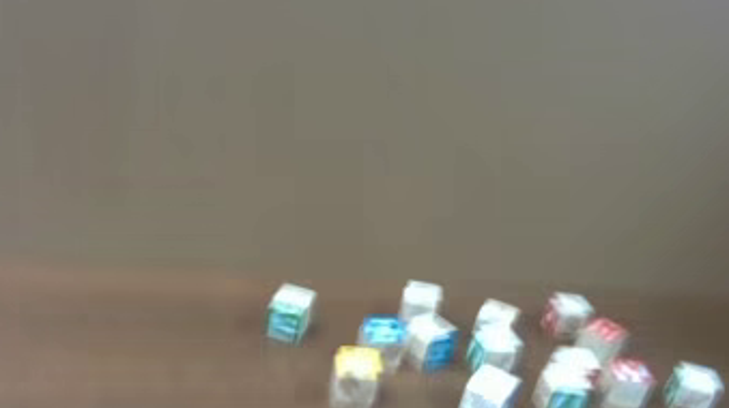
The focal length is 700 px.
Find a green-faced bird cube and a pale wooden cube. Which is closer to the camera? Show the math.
Green-faced bird cube: at (293, 299), depth ≈ 57.7 cm
Pale wooden cube: at (489, 391), depth ≈ 51.4 cm
Compare the depths: 51.4 < 57.7
Closer: pale wooden cube
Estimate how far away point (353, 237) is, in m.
0.682
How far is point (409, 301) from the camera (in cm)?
62.4
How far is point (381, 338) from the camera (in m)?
0.554
